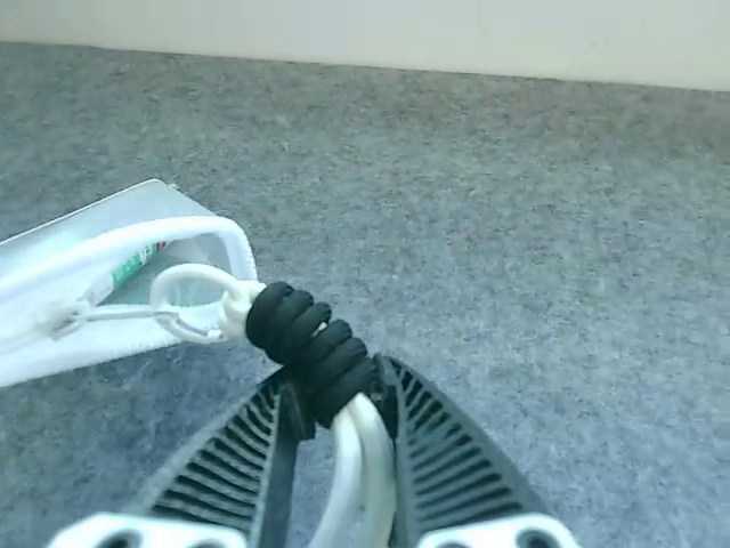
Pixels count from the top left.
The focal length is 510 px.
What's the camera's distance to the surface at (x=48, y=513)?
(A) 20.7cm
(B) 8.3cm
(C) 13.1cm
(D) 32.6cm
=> (A) 20.7cm
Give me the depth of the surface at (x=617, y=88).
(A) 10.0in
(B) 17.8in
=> (B) 17.8in
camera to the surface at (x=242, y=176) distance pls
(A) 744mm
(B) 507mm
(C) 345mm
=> (C) 345mm
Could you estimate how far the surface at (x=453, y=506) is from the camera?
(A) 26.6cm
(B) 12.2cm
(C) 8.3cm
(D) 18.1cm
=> (C) 8.3cm
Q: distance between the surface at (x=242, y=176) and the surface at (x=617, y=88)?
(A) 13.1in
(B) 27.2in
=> (A) 13.1in
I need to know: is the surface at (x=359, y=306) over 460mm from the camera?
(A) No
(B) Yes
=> (A) No
